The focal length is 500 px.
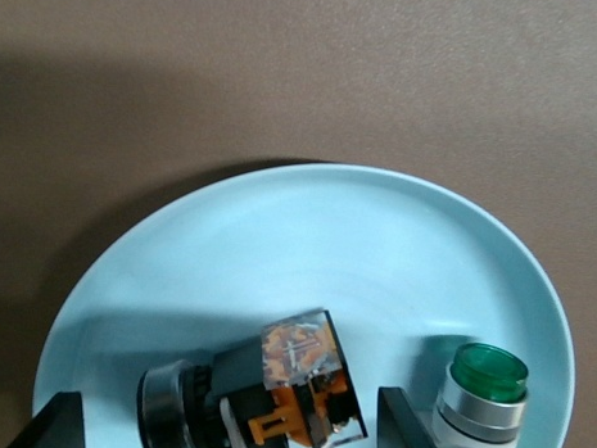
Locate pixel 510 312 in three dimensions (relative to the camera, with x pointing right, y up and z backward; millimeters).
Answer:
(75, -31, -182)

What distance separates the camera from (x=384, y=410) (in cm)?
14.1

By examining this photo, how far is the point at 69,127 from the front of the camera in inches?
5.82

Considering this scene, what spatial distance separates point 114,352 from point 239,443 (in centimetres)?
5.5

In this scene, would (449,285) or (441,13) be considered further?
(449,285)

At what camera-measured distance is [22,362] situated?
0.557 feet

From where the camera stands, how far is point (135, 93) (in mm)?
147

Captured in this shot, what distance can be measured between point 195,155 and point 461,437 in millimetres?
127

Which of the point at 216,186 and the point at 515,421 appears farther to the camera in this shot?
the point at 515,421

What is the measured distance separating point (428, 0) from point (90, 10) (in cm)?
10.1

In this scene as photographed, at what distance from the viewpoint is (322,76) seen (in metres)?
0.154

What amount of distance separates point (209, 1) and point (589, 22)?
11.9 centimetres

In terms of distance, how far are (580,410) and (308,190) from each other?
0.149m

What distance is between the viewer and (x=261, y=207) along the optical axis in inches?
6.27

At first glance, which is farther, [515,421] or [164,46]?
[515,421]

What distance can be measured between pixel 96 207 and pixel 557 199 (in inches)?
6.18

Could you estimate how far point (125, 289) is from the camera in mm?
160

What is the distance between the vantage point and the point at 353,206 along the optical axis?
162 millimetres

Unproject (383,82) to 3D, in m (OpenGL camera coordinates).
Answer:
(0.026, 0.044, -0.157)

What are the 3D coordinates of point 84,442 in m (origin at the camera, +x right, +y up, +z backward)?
(-0.065, -0.067, -0.148)

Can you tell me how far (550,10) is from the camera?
158mm
